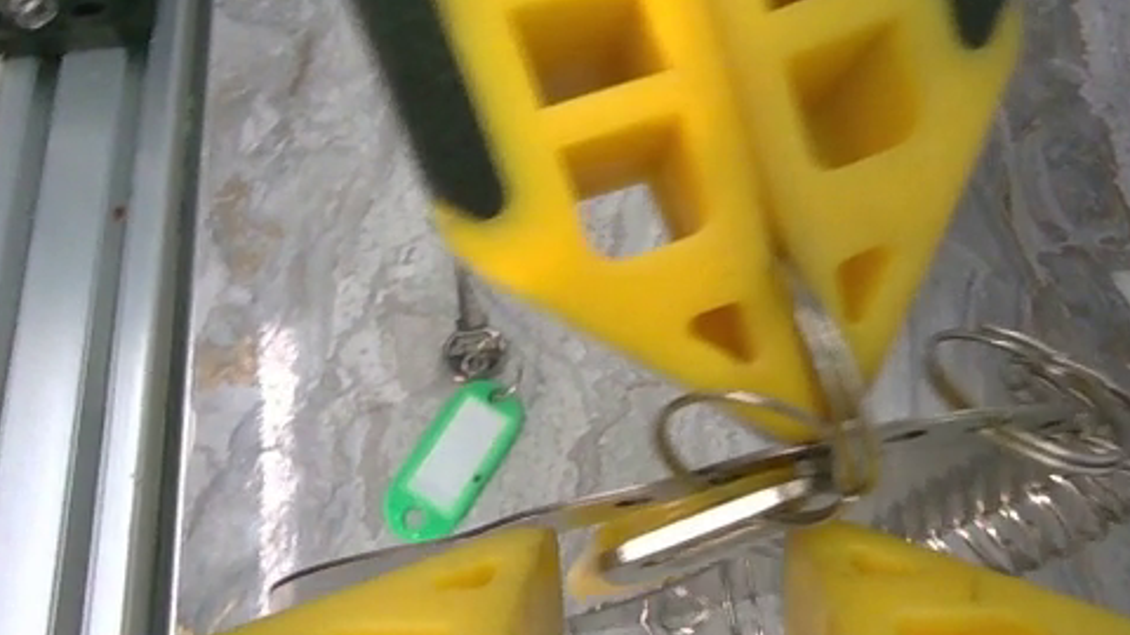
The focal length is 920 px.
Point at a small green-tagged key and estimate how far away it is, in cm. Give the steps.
Position in the image: (469, 436)
Edges: (400, 537), (504, 389)
Apparent size = √((504 - 400)² + (537 - 389)²) = 181 px
True size ≈ 4.8 cm
Distance = focal length · true size / apparent size = 920 · 4.8 / 181 = 24.4 cm
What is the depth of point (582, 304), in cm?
7.3
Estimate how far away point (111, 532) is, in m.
0.247
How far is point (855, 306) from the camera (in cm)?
8.1
